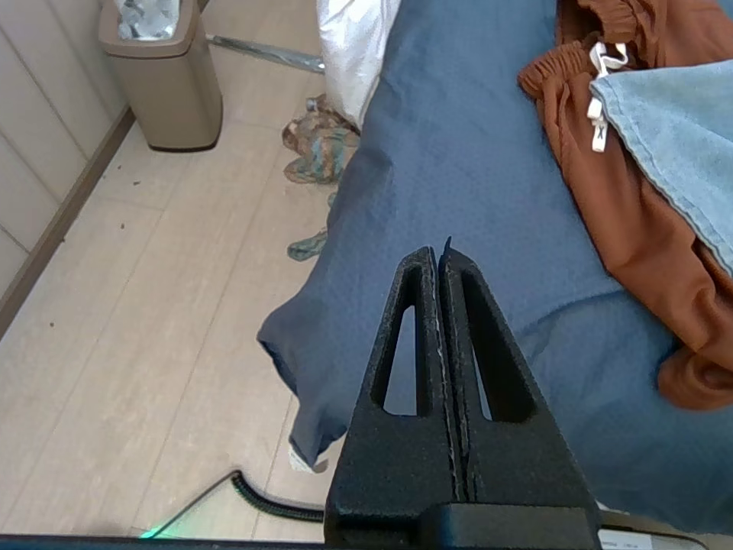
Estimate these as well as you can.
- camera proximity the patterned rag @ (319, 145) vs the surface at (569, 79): The surface at (569, 79)
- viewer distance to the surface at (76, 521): 1.04 m
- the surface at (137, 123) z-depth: 1.48 m
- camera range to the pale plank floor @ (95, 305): 1.27 m
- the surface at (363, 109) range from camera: 1.13 m
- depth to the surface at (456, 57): 0.58 m
